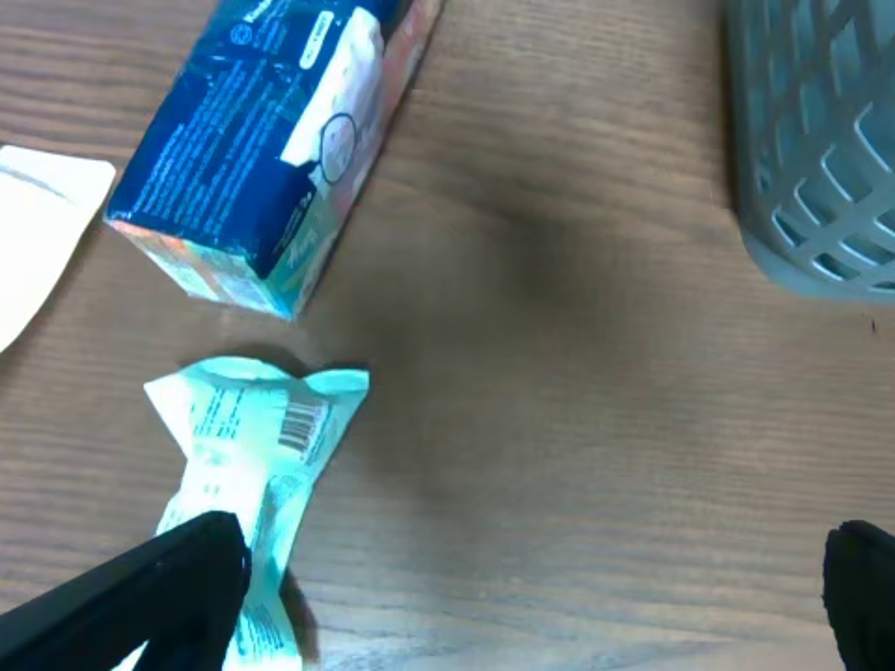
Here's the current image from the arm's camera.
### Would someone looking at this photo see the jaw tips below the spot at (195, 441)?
Yes.

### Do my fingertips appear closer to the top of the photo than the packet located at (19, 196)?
No.

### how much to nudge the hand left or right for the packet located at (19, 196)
Left by 21.5 centimetres.

